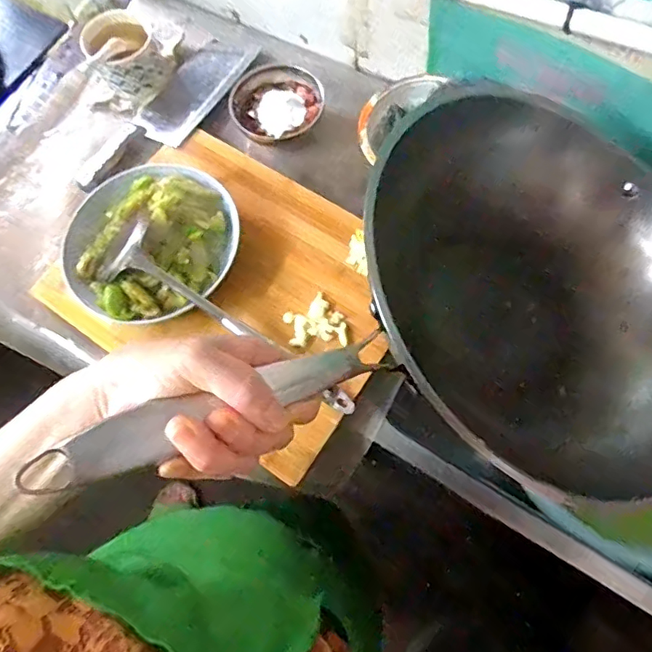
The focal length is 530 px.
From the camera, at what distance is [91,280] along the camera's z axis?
57.5 cm

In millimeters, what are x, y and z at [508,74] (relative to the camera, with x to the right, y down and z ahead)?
(193, -267, 546)

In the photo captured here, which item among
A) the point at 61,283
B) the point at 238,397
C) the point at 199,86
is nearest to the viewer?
the point at 238,397

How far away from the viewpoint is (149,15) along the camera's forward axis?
755 mm

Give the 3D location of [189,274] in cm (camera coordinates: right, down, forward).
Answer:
(-14.1, -5.5, 55.5)

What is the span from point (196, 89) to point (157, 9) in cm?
19.1

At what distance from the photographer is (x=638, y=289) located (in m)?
0.466

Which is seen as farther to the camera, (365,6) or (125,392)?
(365,6)

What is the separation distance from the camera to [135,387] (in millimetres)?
270

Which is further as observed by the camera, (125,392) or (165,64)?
(165,64)

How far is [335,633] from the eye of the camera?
39.4cm

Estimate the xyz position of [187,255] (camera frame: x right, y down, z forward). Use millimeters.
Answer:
(-143, -74, 555)

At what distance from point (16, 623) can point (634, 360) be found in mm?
464

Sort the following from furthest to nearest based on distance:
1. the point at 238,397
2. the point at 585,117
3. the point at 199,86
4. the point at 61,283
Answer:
the point at 199,86 → the point at 61,283 → the point at 585,117 → the point at 238,397

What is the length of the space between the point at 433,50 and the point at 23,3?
83.4 cm

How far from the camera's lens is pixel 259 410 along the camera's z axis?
0.267 meters

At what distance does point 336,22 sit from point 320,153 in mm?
188

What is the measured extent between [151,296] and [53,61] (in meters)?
0.444

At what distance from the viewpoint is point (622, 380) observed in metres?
0.458

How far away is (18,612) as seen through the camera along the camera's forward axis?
238 mm

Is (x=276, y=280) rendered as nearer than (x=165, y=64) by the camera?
Yes

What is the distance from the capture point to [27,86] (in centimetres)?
73.8

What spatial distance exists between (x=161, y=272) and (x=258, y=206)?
0.163m
